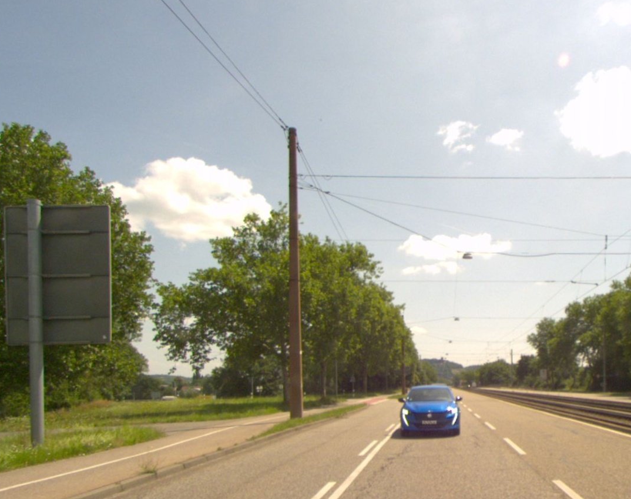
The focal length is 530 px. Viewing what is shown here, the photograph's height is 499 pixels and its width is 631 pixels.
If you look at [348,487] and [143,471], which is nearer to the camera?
[348,487]

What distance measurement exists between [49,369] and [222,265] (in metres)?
11.7

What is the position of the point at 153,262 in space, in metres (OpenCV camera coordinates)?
(-9.86, 1.24, 38.74)

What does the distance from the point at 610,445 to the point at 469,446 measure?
3538mm

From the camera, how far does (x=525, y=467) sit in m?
8.96

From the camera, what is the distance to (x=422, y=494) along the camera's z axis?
7208mm

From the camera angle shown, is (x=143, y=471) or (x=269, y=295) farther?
(x=269, y=295)

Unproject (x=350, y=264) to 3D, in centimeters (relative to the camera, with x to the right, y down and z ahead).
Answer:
(294, 119, 4240)

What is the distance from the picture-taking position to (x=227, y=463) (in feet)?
38.4

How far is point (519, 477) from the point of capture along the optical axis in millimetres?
8065

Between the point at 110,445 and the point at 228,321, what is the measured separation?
1776 centimetres

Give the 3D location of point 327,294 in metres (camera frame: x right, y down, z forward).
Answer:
(0.93, 2.80, 34.56)

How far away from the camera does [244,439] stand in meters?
15.6

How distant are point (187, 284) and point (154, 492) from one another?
1121 inches

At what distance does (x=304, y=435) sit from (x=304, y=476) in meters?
8.04

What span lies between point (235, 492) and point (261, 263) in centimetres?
2815

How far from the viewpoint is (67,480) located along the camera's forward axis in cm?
993

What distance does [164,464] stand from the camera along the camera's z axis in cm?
1127

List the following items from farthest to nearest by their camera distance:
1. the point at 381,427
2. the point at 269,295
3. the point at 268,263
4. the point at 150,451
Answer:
the point at 268,263 > the point at 269,295 > the point at 381,427 > the point at 150,451

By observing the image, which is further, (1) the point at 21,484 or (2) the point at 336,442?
(2) the point at 336,442

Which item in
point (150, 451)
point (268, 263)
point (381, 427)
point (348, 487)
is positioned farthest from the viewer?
point (268, 263)

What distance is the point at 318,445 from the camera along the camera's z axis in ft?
46.7

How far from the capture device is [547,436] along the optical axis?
13622mm
